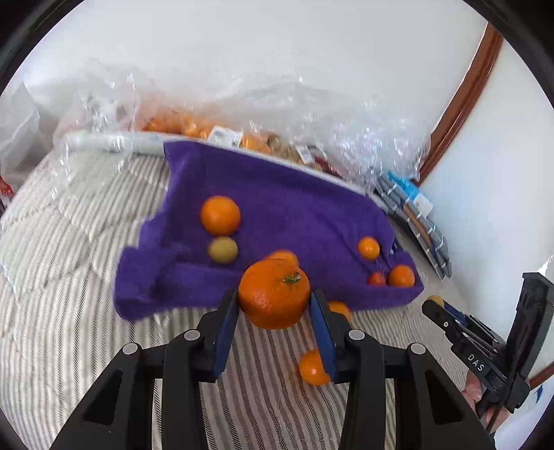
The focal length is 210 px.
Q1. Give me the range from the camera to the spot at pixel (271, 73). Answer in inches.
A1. Maybe 12.1 inches.

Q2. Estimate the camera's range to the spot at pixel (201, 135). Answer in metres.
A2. Depth: 0.324 metres.

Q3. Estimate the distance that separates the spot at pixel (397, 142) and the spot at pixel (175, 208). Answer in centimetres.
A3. The distance is about 41.3 centimetres.

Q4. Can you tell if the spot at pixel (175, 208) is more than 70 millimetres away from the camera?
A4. Yes.

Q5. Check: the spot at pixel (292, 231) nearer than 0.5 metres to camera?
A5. Yes.

